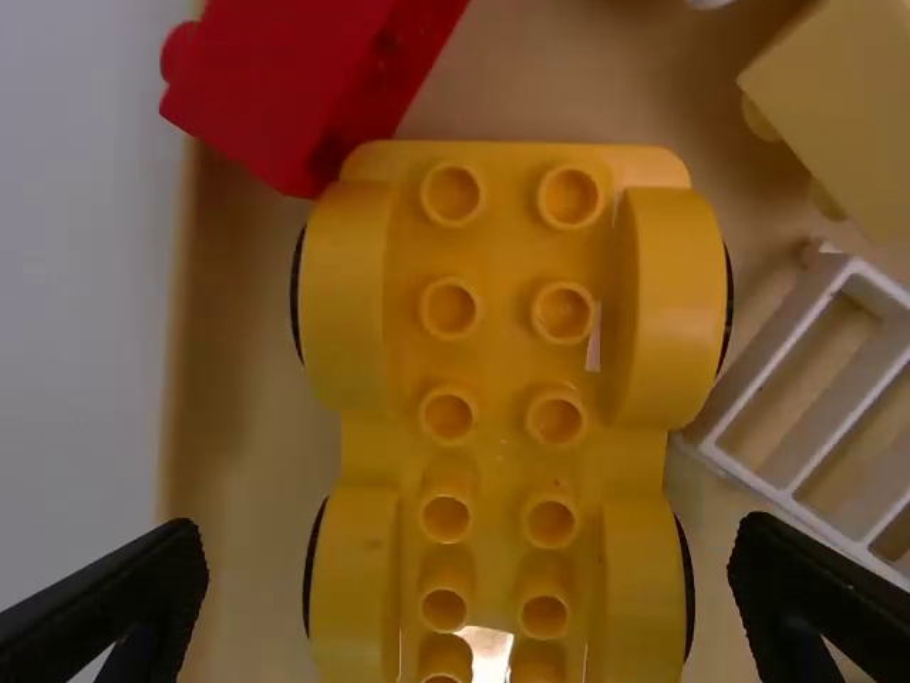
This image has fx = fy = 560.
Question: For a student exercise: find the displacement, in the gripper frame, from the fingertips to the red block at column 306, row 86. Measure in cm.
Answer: 2.1 cm to the left, 7.2 cm up and 0.7 cm forward, relative to the hand.

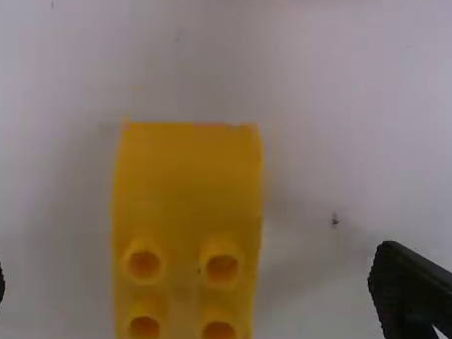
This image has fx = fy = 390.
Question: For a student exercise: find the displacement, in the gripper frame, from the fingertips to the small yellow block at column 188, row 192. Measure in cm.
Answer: 0.0 cm to the right, 2.6 cm up and 0.6 cm back, relative to the hand.

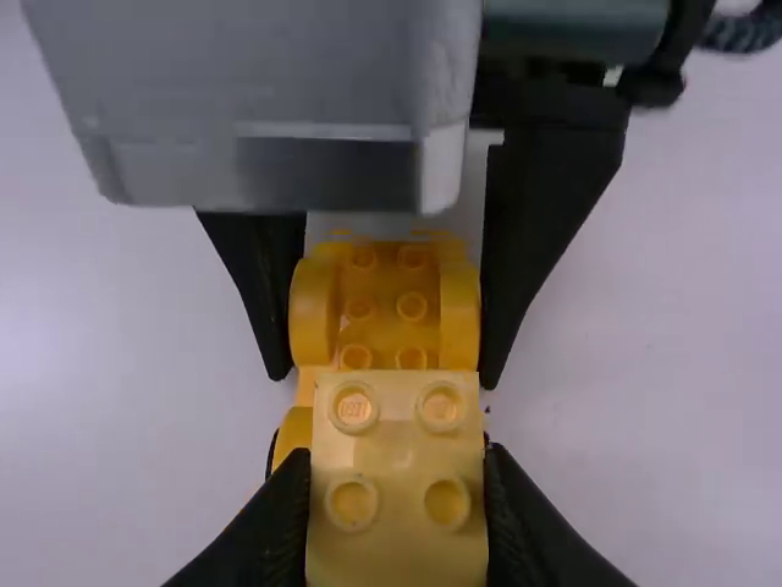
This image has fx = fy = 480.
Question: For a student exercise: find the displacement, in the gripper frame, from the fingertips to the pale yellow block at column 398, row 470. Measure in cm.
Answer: 0.1 cm to the right, 0.4 cm up and 0.3 cm back, relative to the hand.

